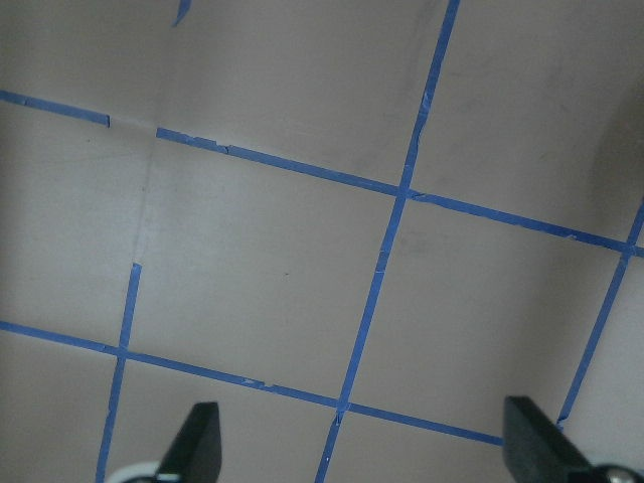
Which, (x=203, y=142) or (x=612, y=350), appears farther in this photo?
(x=612, y=350)

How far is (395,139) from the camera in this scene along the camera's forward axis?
0.454m

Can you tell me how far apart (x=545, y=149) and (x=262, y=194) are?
0.280 meters

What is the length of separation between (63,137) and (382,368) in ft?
1.321

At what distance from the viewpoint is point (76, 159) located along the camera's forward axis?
46.7cm

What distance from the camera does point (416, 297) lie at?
0.485m

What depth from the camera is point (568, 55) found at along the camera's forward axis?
1.425ft

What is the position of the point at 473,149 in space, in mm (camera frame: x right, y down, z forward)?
(145, -89, 453)

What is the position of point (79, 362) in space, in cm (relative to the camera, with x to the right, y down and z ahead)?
(-26.6, 13.2, 50.9)

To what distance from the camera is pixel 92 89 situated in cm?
45.3

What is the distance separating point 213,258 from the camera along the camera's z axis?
0.483 meters

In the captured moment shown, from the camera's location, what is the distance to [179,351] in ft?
1.657

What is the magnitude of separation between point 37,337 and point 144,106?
279mm

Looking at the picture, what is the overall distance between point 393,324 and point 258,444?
20.5 cm

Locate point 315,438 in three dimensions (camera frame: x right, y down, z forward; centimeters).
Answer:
(-1.0, 21.9, 52.0)

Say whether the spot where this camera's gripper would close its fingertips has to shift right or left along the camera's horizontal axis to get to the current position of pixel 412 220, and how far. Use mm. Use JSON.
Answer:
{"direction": "right", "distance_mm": 76}

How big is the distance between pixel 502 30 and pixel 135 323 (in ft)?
1.535

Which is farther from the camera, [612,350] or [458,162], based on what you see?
[612,350]

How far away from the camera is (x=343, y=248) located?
476 mm

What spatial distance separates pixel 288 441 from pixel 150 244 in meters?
0.263

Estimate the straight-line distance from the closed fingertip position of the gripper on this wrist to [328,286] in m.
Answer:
0.325

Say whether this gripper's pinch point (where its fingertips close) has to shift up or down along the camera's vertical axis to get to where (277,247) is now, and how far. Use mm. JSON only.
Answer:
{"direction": "up", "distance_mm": 52}

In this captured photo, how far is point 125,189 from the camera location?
0.472 m

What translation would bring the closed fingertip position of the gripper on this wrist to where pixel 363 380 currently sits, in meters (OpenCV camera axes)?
(0.031, 0.093, 0.345)

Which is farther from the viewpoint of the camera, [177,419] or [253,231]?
[177,419]
